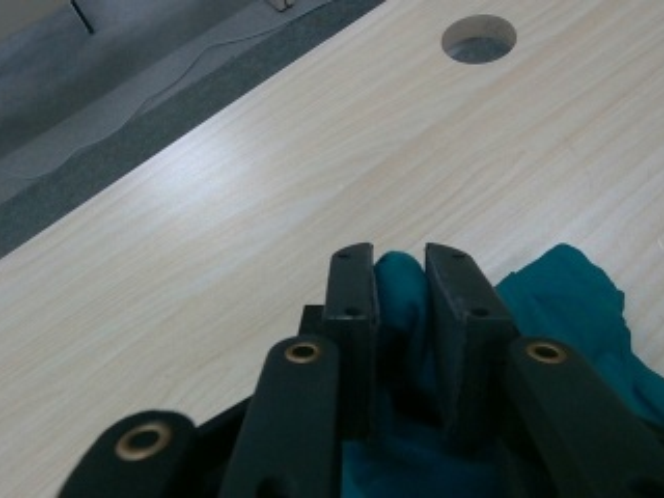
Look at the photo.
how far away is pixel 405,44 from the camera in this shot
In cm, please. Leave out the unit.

32

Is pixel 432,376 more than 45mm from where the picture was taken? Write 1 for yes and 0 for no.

1

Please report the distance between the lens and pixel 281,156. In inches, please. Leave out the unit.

11

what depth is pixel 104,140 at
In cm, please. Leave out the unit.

144

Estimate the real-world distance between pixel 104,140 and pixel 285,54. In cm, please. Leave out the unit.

62

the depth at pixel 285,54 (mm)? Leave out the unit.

1427

